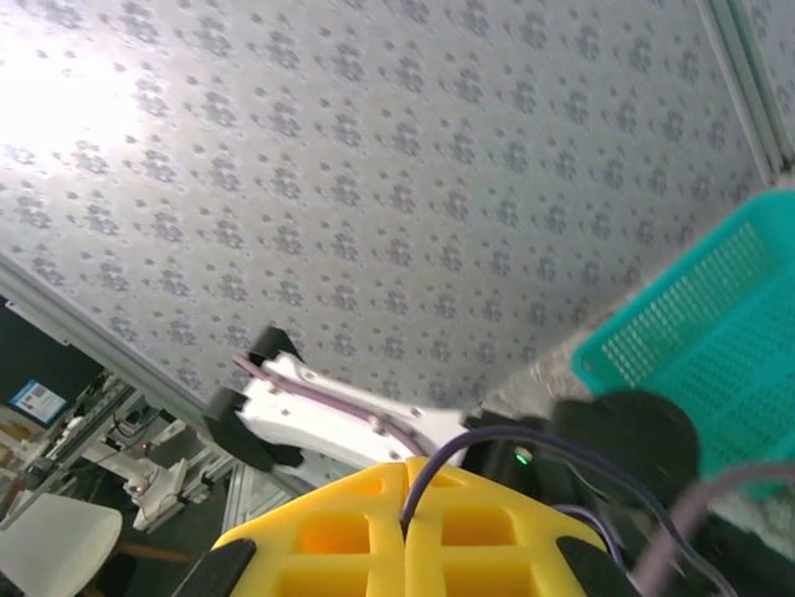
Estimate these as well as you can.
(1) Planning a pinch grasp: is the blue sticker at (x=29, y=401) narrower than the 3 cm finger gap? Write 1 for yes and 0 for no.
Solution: 0
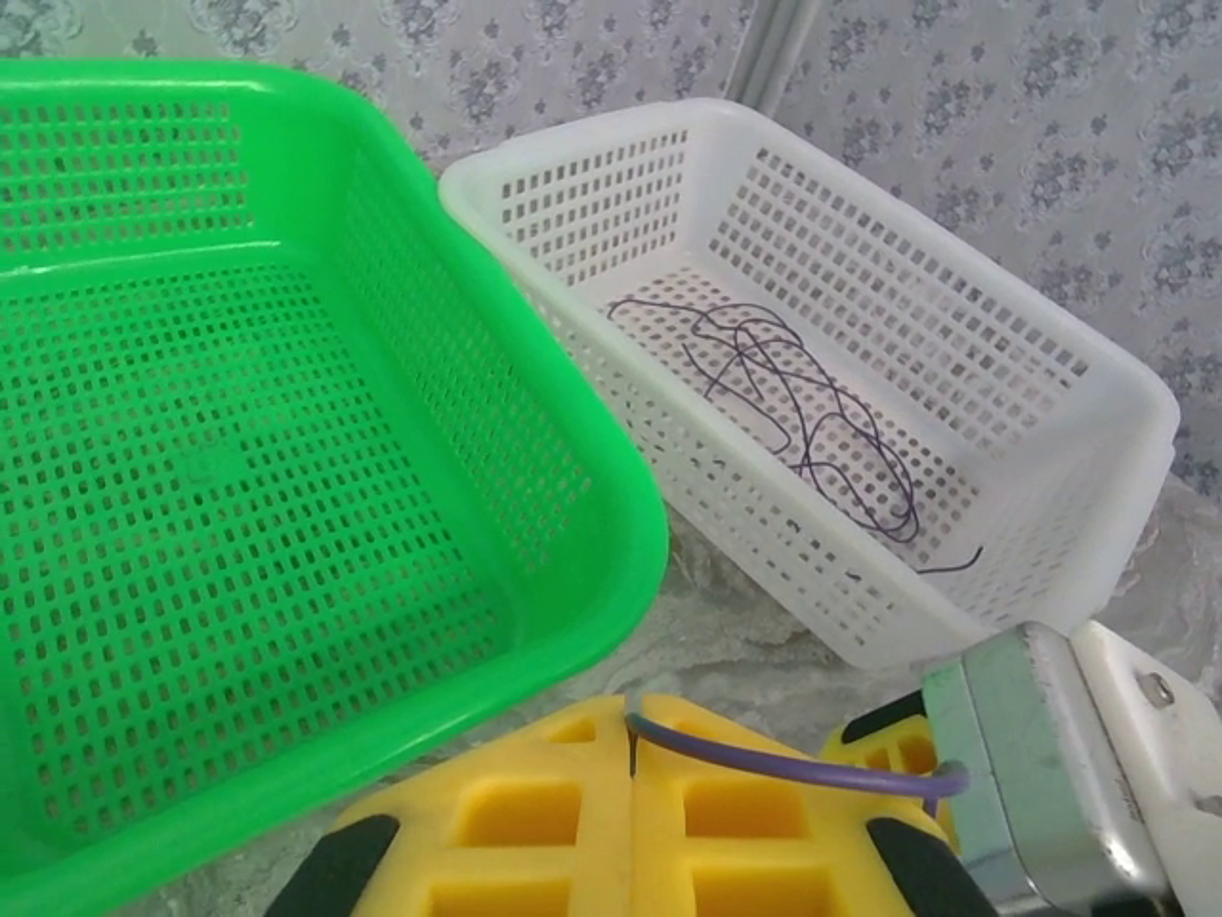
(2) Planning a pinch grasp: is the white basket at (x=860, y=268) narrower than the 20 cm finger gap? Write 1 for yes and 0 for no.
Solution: 0
